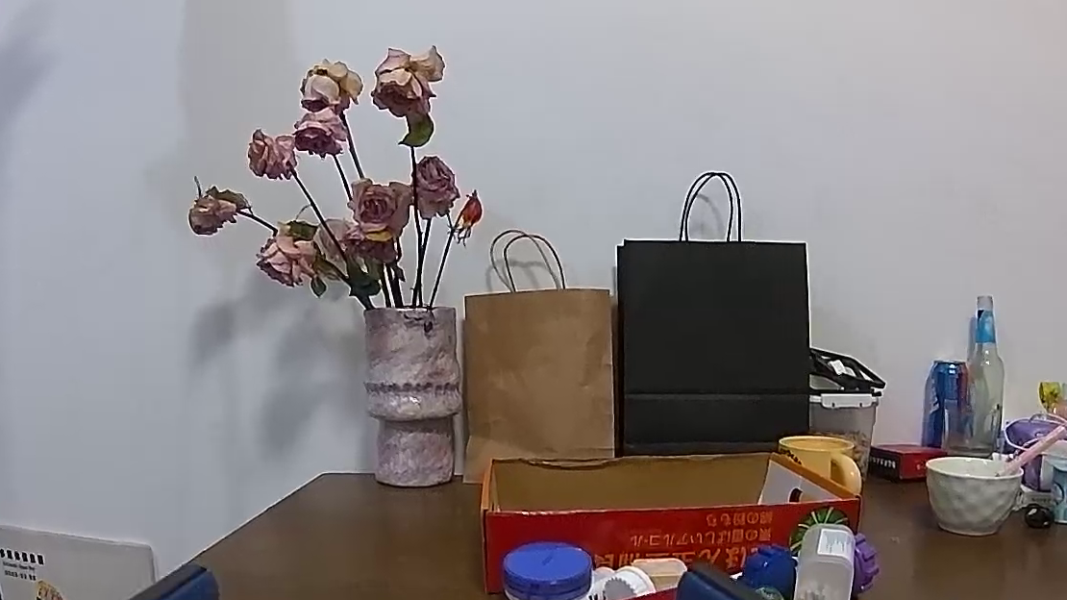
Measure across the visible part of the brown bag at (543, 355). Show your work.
Physical span ≈ 20.6 cm
Endpoints: (464, 355), (612, 355)
Span in the image = 612 - 464 = 148 px
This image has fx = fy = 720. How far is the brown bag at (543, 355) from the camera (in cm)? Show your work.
Depth = focal length · physical span / span in the image = 720 · 20.6 / 148 = 100.2 cm
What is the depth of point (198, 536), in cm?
114.7
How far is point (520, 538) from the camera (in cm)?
55.5
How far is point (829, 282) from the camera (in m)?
0.940
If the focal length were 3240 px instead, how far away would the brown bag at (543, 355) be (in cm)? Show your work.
Depth = focal length · physical span / span in the image = 3240 · 20.6 / 148 = 451.0 cm
